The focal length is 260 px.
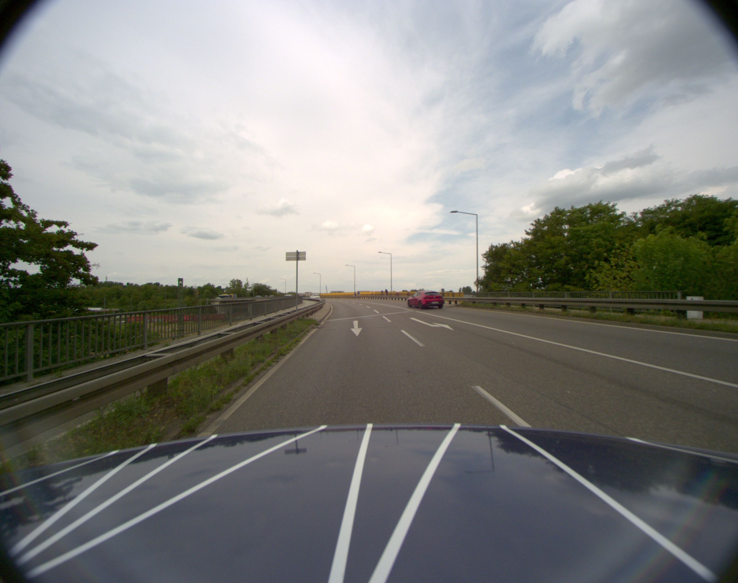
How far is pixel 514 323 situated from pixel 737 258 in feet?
25.5

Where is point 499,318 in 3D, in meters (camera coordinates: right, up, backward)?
(5.45, -1.02, -10.94)

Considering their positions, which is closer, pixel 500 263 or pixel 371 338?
pixel 371 338

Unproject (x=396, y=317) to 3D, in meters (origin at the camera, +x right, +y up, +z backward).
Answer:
(1.27, -1.13, -12.55)

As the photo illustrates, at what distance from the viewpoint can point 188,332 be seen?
8.50 meters

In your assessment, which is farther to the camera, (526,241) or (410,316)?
(526,241)

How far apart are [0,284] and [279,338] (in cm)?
691

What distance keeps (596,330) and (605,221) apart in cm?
1728

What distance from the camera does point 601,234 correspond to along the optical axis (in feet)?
63.4

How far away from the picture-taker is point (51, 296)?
7055 mm

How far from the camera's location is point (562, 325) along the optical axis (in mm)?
8729

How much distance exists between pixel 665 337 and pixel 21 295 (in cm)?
1608

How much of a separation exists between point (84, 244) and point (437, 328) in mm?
10606

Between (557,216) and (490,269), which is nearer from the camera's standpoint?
(557,216)

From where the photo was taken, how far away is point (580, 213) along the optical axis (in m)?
22.3

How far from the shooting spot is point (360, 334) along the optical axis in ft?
33.4

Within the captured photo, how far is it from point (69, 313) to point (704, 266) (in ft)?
75.5

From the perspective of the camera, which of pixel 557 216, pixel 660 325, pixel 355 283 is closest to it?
pixel 660 325

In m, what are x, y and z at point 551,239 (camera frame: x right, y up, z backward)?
(14.45, 4.40, -20.72)

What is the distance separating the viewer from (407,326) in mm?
9691

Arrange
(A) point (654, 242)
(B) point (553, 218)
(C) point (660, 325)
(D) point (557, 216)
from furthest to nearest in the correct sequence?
(B) point (553, 218) > (D) point (557, 216) > (A) point (654, 242) > (C) point (660, 325)

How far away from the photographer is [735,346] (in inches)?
211

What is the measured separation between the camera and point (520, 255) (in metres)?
21.3
